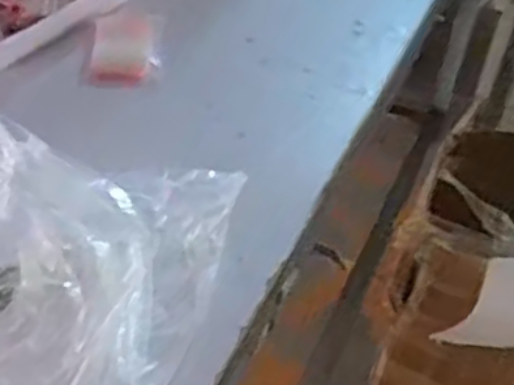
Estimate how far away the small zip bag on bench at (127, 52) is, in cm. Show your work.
Edges: (124, 9), (124, 86)
Real size: about 7.5 cm
Size in pixels = 86 - 9 = 77 px
Focal length: about 800 px
Depth = focal length * real size / size in pixels = 800 * 7.5 / 77 = 77.9 cm
